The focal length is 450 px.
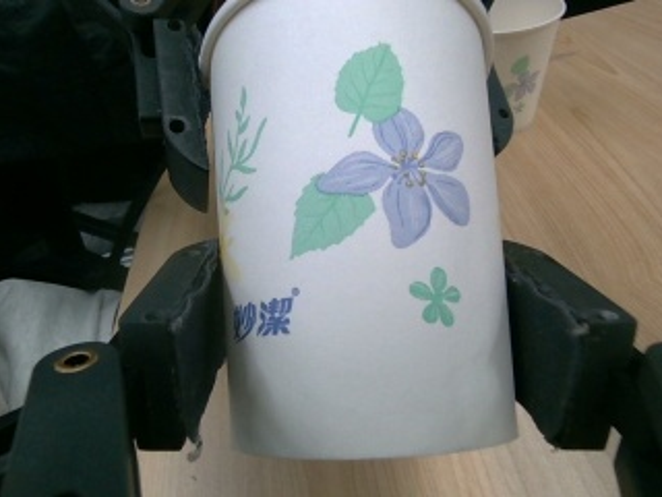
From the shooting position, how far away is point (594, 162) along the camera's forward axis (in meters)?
0.302

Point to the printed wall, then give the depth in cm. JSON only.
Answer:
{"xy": [367, 257], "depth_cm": 7.1}

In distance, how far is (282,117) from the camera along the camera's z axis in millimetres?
76

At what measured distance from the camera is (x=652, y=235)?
0.826 feet

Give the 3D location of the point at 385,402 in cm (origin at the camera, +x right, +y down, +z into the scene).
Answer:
(0.8, 2.3, 6.7)

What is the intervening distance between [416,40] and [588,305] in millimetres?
51

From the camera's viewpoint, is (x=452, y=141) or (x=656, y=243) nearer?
(x=452, y=141)

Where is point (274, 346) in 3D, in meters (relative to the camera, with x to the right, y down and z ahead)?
(-0.009, 0.016, 0.073)

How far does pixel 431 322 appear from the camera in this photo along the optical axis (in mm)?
70

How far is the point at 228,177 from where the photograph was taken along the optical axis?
84 mm

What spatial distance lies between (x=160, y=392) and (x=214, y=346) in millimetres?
18

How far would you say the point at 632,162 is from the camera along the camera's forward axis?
0.968 feet

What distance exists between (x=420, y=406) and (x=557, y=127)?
0.332m

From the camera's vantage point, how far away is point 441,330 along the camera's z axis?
70 millimetres

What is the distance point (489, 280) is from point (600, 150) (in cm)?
28.8

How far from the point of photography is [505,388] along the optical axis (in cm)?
7.6

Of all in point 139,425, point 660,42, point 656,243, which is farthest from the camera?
point 660,42

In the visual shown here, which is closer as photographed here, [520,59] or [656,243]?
[656,243]
